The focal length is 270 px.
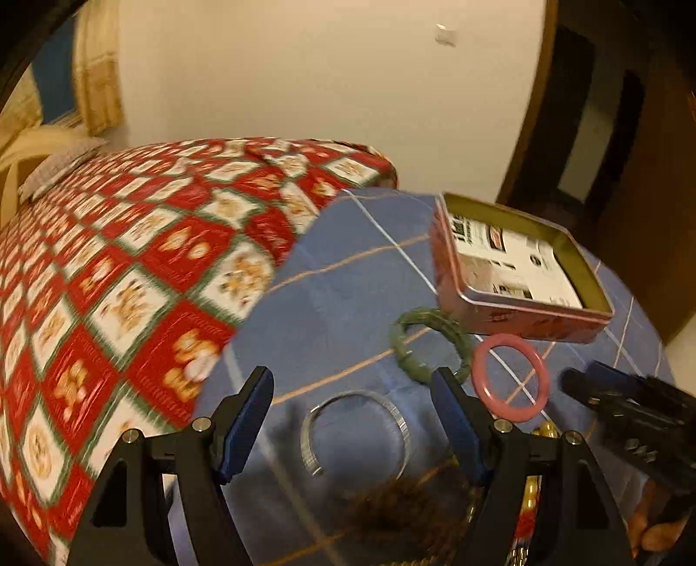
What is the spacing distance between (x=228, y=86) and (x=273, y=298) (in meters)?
1.704

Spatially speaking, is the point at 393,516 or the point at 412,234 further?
the point at 412,234

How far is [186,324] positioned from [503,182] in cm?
145.7

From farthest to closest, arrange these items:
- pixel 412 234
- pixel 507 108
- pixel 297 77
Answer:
1. pixel 297 77
2. pixel 507 108
3. pixel 412 234

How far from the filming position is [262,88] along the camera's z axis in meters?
1.097

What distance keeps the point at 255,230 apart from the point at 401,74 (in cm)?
121.5

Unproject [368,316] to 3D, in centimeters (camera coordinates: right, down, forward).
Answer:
(1.4, 1.3, 20.5)

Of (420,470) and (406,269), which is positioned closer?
(420,470)

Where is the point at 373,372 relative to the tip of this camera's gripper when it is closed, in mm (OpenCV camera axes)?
(16, 14, 46)

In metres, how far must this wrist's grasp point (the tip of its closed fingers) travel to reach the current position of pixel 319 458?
0.058

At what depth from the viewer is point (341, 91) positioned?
1046 mm

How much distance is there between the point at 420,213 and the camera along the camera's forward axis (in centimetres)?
31.7

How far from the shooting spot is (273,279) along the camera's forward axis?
22.0 cm

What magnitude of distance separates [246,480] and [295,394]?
2.48 inches

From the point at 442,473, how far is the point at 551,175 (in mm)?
3207

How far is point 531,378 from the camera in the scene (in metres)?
0.180

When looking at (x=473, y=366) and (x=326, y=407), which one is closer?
(x=326, y=407)

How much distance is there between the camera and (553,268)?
0.275m

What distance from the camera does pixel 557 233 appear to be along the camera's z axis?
269 millimetres

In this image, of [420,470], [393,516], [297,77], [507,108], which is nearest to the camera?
[393,516]

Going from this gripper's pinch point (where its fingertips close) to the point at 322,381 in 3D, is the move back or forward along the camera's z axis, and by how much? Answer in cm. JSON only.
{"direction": "forward", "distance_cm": 3.5}

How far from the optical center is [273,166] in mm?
359

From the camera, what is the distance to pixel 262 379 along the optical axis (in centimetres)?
9.9

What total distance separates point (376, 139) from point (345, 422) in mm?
1388

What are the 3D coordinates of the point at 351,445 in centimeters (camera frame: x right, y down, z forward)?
(0.1, 8.5, 14.1)

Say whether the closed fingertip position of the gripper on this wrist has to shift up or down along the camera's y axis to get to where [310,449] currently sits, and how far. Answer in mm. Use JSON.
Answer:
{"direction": "down", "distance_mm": 50}

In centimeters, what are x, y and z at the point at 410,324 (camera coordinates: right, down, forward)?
(4.7, 1.9, 20.7)
